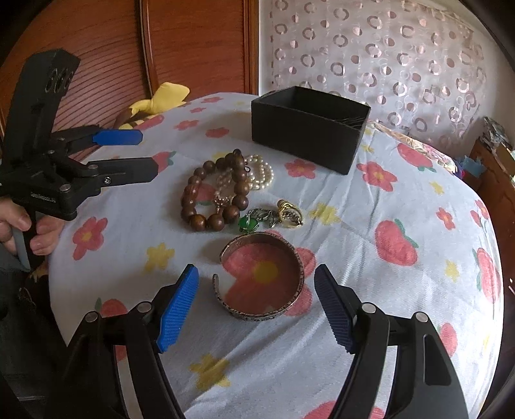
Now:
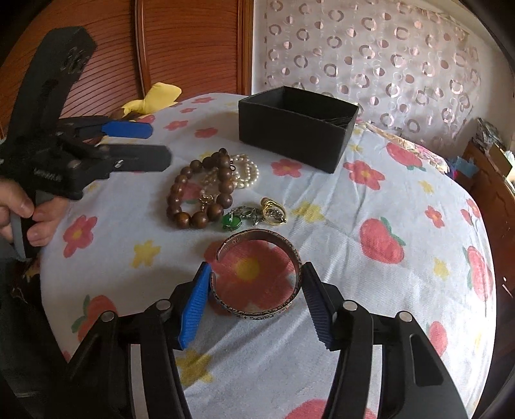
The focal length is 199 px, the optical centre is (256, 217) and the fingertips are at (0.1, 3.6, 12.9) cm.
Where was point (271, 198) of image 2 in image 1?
[287, 200]
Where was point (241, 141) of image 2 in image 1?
[253, 141]
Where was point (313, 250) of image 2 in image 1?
[330, 252]
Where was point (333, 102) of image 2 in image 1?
[345, 102]
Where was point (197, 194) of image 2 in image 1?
[211, 195]
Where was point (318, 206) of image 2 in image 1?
[334, 208]
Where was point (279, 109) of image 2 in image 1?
[292, 109]
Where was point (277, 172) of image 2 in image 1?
[291, 173]
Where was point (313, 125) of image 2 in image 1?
[326, 126]
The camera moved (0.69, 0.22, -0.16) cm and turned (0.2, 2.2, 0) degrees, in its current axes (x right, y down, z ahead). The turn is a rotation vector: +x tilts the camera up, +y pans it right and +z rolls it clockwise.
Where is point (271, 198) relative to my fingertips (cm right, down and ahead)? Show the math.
Match in image 1: (287, 200)
Lens distortion: small
With the camera's turn undone = (287, 200) rotated by (-0.2, -2.2, 0) degrees = (279, 201)
Shift in x = 279 - 271 = 8 px, too small to triangulate
Depth by eye ≈ 17.8 cm
Right of the camera = (x - centre x) * depth / focal length = (271 - 256) * 17.8 / 199 = 1.3 cm
Down from the camera = (y - centre y) * depth / focal length = (198 - 217) * 17.8 / 199 = -1.7 cm
Offset = (right, down, depth) - fingertips = (1.3, -1.7, 17.8) - (0.1, 3.6, 12.9) = (1.2, -5.3, 4.9) cm
Is that point where the fingertips would close? no
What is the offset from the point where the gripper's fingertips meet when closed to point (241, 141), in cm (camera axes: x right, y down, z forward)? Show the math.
Match in image 1: (253, 141)
Lens distortion: small
With the camera's turn undone = (253, 141) rotated by (-0.2, -2.2, 0) degrees = (245, 142)
Shift in x = 245 - 241 = 4 px, too small to triangulate
Depth by eye ≈ 24.8 cm
Right of the camera ≈ -2.1 cm
Down from the camera ≈ -10.0 cm
Offset = (right, down, depth) - fingertips = (-2.1, -10.0, 24.8) - (0.1, 3.6, 12.9) = (-2.2, -13.6, 11.9) cm
Is that point where the fingertips would close? no
